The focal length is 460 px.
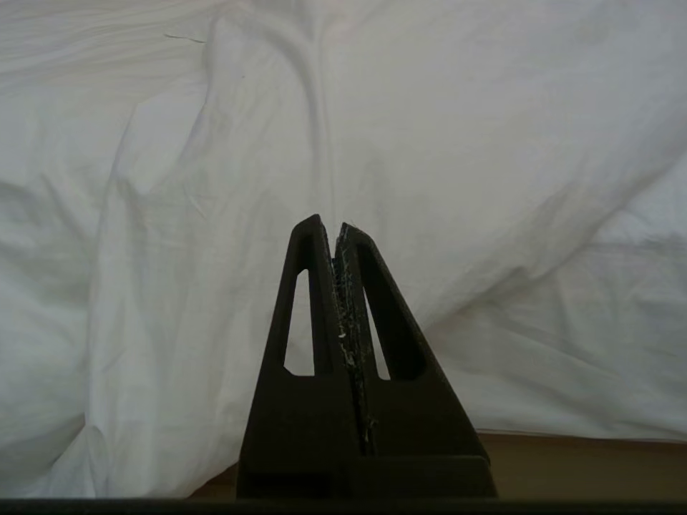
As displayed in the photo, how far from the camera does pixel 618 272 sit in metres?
0.38

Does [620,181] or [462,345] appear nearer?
[620,181]

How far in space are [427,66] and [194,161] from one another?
0.19m

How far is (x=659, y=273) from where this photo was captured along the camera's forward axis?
1.234ft

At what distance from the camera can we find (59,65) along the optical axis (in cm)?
51.0

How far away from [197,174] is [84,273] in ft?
0.42

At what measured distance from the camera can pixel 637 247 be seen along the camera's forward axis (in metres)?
0.37

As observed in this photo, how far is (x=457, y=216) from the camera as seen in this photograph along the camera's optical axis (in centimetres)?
32.6

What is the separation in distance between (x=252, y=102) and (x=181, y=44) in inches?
12.23

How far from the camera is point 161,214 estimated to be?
329 millimetres

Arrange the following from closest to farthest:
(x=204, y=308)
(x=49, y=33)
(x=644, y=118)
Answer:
(x=204, y=308)
(x=644, y=118)
(x=49, y=33)

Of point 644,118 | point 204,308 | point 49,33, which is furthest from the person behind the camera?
point 49,33

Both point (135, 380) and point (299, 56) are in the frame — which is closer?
point (135, 380)

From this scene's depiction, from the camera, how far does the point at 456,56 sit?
37.0 cm

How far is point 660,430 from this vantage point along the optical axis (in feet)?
1.46

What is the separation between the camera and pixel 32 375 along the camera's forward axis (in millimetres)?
358

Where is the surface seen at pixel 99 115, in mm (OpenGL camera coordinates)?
(-214, 125, -386)

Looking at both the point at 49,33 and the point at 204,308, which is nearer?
the point at 204,308

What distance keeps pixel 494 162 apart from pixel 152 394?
0.963 feet

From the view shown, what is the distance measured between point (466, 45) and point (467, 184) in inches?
5.06

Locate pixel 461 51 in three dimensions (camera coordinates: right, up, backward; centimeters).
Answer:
(9.2, 16.3, -37.3)

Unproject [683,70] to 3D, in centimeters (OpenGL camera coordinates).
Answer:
(26.8, 14.8, -39.0)

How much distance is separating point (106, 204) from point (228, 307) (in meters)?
0.13
